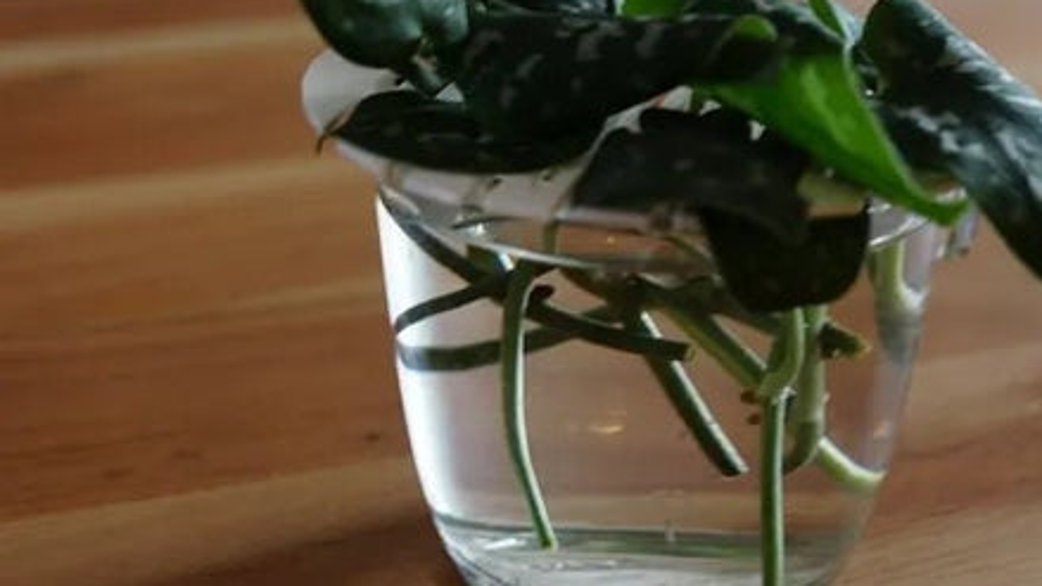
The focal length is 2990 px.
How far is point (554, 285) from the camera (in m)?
0.507
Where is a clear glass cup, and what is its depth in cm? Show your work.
Location: (649, 425)
Endpoints: (397, 368), (886, 468)
Span in the image = √((886 - 397)² + (468 - 368)²) = 499 px
True span ≈ 8.7 cm
Depth = focal length · true span / span in the image = 2990 · 8.7 / 499 = 52.1 cm
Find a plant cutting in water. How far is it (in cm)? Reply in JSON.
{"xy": [691, 160], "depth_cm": 46.4}
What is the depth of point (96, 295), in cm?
66.9
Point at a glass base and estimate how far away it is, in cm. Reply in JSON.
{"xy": [634, 584], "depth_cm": 52.7}
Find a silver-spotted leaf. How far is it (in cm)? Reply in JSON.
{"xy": [1036, 174], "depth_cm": 47.3}
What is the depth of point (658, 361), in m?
0.516
